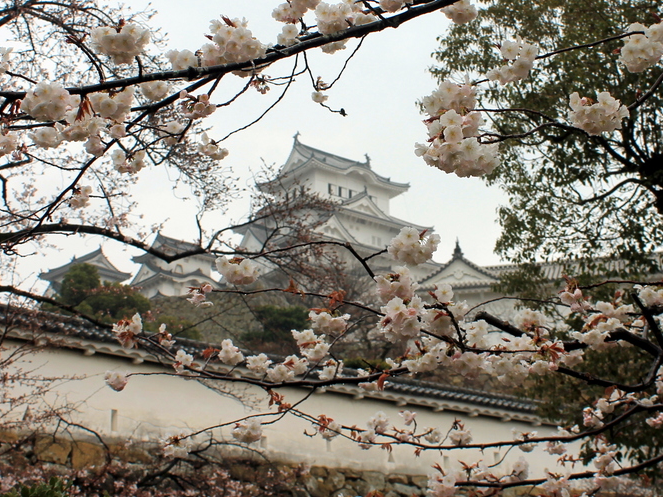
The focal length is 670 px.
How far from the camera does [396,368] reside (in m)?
3.08

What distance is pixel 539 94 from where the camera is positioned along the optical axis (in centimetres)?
720

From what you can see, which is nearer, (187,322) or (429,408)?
(429,408)

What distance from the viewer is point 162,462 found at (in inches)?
308

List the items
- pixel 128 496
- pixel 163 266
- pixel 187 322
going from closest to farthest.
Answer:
pixel 128 496 → pixel 187 322 → pixel 163 266

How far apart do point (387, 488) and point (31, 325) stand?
552cm

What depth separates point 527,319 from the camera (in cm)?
318

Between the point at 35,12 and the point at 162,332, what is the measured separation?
5.30m

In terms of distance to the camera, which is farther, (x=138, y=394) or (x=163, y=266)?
(x=163, y=266)

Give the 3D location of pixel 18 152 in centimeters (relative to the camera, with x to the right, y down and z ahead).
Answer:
(-176, -54, 391)

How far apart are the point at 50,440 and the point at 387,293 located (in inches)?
241

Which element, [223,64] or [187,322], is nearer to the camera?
[223,64]

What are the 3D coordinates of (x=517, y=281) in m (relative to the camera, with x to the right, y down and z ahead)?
(2.08, 0.37, 7.33)

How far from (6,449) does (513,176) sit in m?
6.12

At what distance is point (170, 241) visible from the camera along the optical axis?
80.4 feet

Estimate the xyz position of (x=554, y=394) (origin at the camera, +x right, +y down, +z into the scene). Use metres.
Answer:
(2.42, 1.59, 7.10)

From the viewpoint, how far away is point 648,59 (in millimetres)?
2624

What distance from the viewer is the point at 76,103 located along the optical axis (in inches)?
86.3

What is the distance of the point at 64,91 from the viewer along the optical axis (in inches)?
76.5

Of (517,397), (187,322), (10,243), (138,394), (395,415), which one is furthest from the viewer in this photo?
(187,322)

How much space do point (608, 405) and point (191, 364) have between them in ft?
8.56

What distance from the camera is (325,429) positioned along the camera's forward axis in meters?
3.79

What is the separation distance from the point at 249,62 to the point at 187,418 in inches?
289
